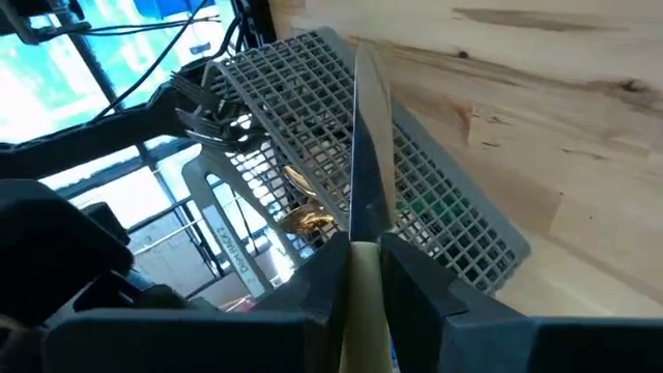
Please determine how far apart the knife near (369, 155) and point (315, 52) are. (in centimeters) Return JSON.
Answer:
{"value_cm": 26.1}
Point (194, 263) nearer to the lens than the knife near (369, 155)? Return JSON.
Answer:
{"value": false}
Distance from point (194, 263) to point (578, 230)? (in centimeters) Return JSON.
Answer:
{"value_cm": 353.3}
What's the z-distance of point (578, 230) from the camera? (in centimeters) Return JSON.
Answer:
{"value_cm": 25.1}
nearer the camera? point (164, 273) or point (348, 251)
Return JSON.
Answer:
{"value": "point (348, 251)"}
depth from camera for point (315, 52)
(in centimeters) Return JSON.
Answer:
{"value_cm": 35.0}
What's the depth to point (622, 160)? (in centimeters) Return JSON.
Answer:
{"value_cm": 20.6}
